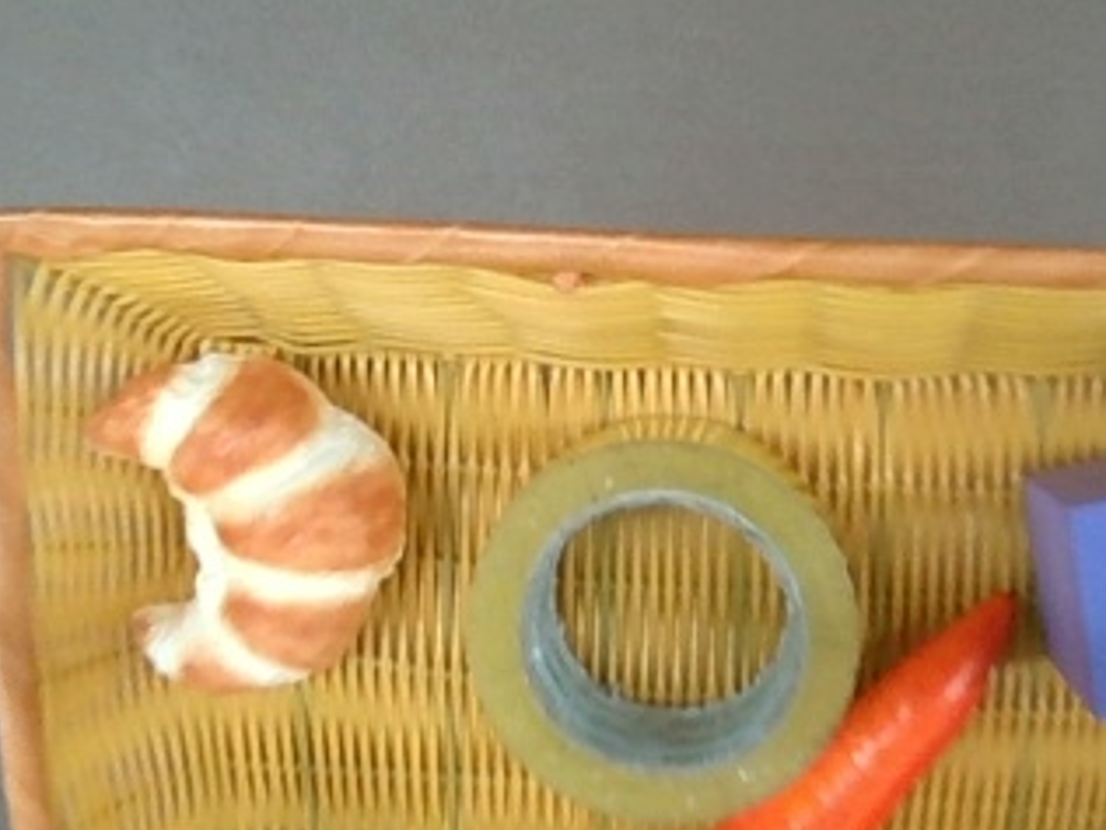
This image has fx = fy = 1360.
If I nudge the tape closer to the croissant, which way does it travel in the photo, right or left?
Left.
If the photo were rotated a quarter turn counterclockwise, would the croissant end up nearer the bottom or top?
Bottom.
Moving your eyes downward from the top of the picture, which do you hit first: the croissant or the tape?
The croissant.
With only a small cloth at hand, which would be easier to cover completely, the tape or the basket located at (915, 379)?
The tape.
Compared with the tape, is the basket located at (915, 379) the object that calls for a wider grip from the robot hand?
Yes.
